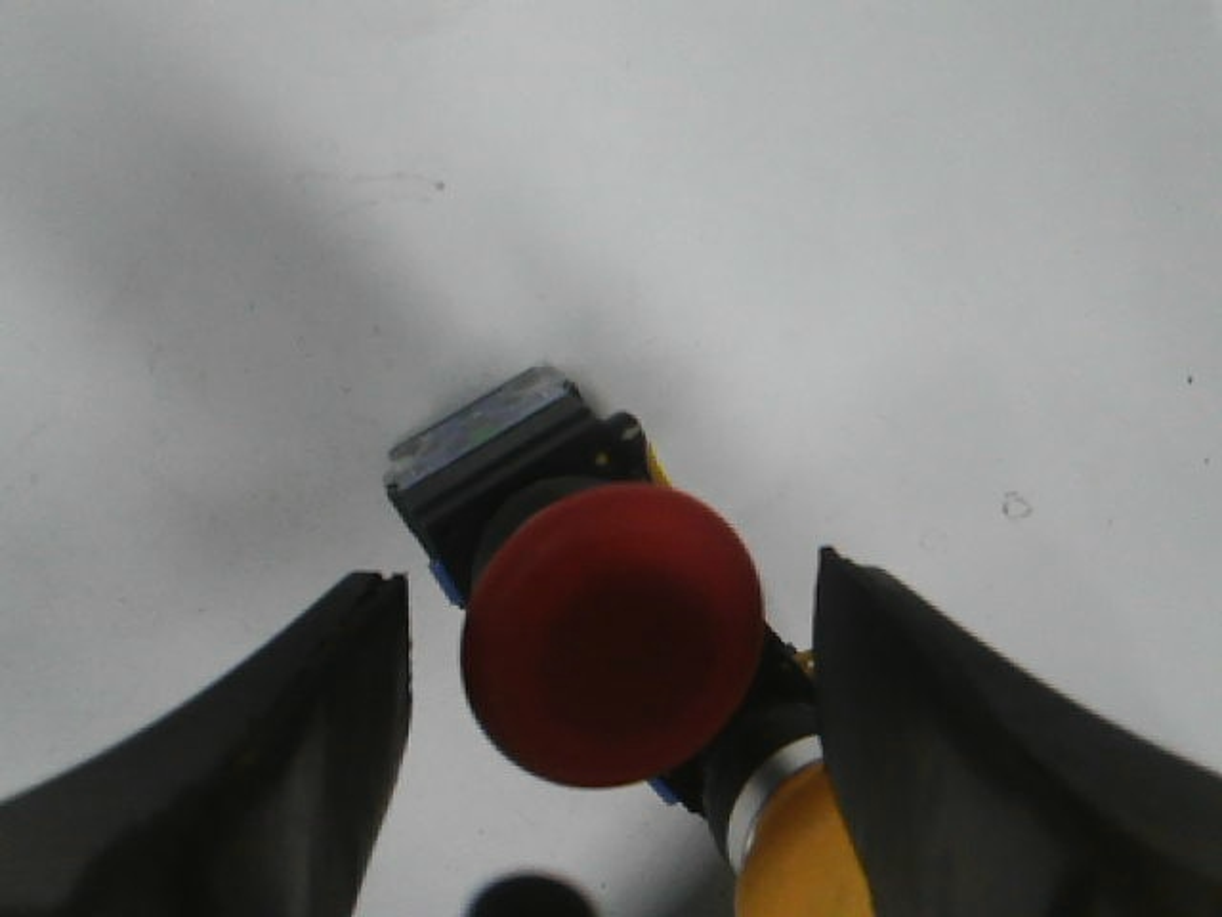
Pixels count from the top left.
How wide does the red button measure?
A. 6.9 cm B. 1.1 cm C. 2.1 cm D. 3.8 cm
D
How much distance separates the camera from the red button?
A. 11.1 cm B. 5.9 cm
A
